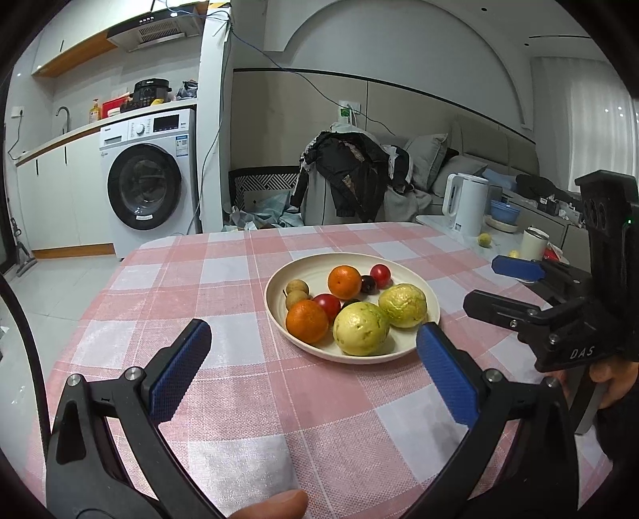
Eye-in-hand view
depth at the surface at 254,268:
14.6 in
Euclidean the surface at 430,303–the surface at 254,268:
10.0 in
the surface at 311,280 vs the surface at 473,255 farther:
the surface at 473,255
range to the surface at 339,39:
57.6 in
